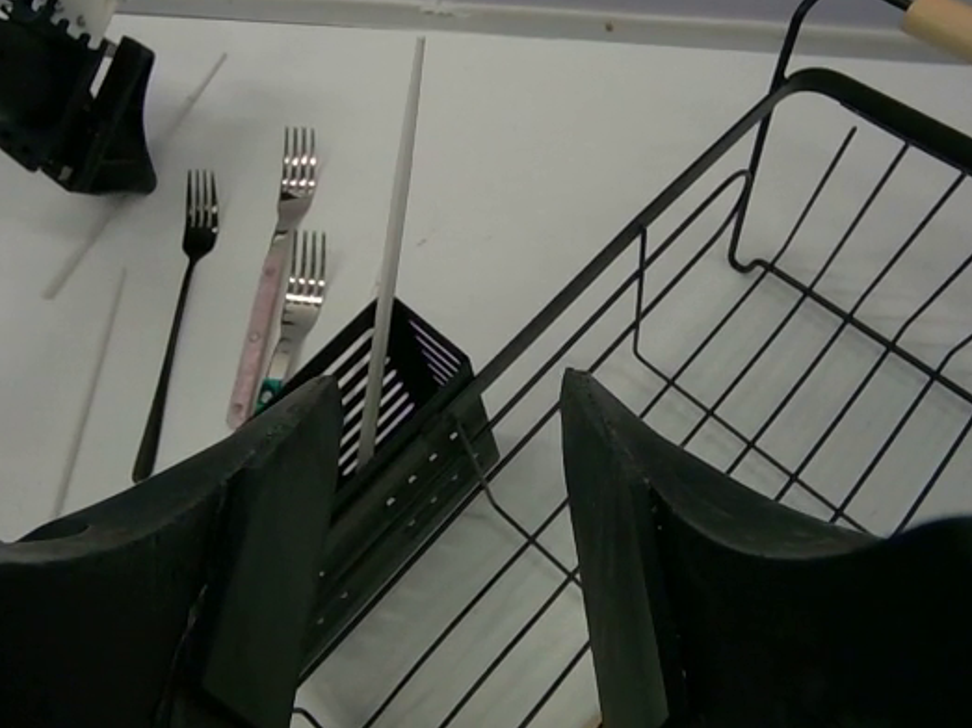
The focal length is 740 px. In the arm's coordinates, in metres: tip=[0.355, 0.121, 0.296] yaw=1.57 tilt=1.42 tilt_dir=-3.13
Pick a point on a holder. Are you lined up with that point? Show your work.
Holder: pixel (419, 437)
Going straight down, the gripper lands at: (515, 598)
Offset right in the picture ≈ -0.027 m
Offset up in the picture ≈ 0.034 m
Picture right, in the arm's axes = (cos(yaw), sin(yaw)) = (cos(1.57), sin(1.57)) = (0.001, 1.000)
Picture up, in the arm's axes = (-sin(yaw), cos(yaw)) = (-1.000, 0.001)
Move = offset right × picture right + offset up × picture up = -0.027 × (0.001, 1.000) + 0.034 × (-1.000, 0.001) = (-0.034, -0.027) m
Target = tip + move = (0.355, 0.121) + (-0.034, -0.027) = (0.321, 0.094) m
Distance to move = √((-0.034)² + (-0.027)²) = 0.043 m
Lined up (within 0.02 m)? 0.043 ≥ 0.02, so no
